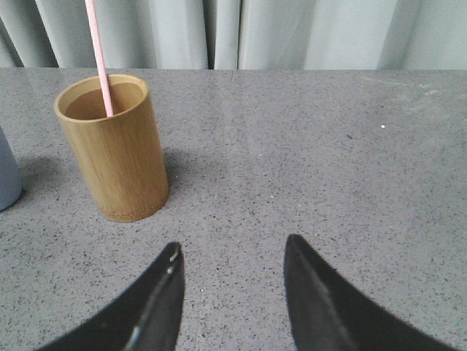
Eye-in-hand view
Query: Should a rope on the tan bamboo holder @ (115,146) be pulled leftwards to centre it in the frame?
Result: no
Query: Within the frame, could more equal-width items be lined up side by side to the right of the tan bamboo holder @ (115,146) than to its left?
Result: yes
